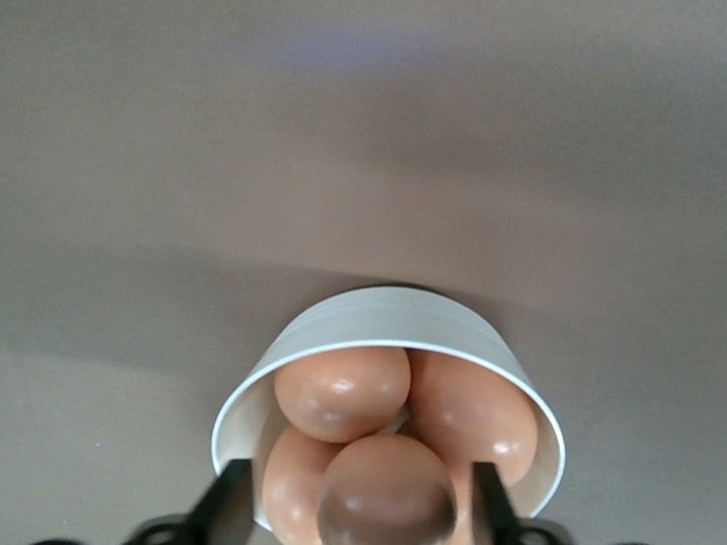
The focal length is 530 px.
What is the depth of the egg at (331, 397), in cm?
16.7
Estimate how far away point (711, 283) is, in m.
0.184
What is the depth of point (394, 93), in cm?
14.9
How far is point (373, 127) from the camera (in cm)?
15.5
